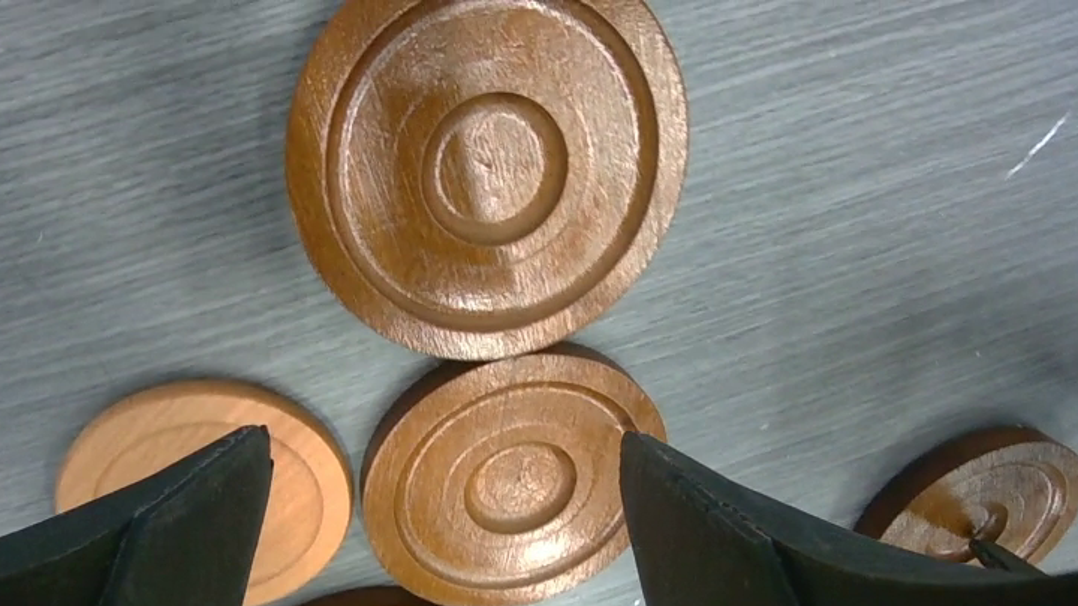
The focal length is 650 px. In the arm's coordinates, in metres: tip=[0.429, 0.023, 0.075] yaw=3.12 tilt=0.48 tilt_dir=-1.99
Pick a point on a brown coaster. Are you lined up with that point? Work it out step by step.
Brown coaster: pixel (487, 135)
Where the gripper would land: (414, 360)
Offset right in the image ≈ 0.023 m
Offset up in the image ≈ 0.062 m
Image right, in the arm's axes = (cos(yaw), sin(yaw)) = (cos(3.12), sin(3.12)) = (-1.000, 0.022)
Image up, in the arm's axes = (-sin(yaw), cos(yaw)) = (-0.022, -1.000)
Move = offset right × image right + offset up × image up = 0.023 × (-1.000, 0.022) + 0.062 × (-0.022, -1.000) = (-0.024, -0.061) m
New position = tip + move = (0.429, 0.023) + (-0.024, -0.061) = (0.405, -0.038) m
Distance to move = √((-0.024)² + (-0.061)²) = 0.066 m
Lined up (within 0.02 m)? 0.066 ≥ 0.02, so no
